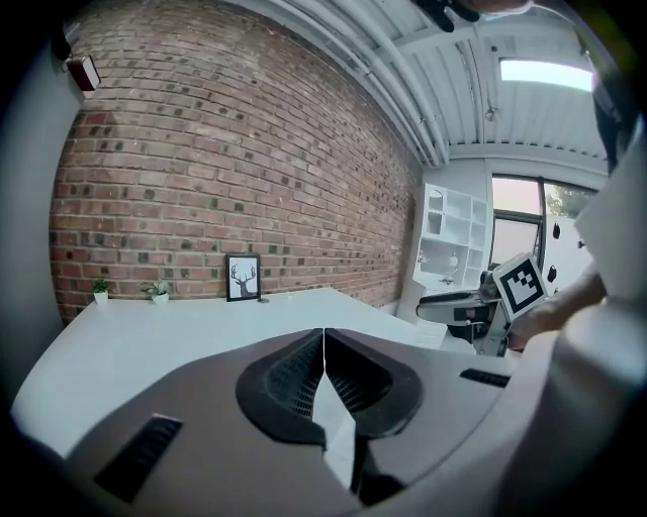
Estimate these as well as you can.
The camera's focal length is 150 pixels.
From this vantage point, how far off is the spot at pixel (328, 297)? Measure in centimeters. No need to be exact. 84cm
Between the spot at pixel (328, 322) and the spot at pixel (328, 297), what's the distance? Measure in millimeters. 271mm
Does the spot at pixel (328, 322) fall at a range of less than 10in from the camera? nope
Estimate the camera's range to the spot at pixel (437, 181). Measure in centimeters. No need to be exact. 205cm
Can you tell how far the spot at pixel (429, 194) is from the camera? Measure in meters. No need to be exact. 1.52m
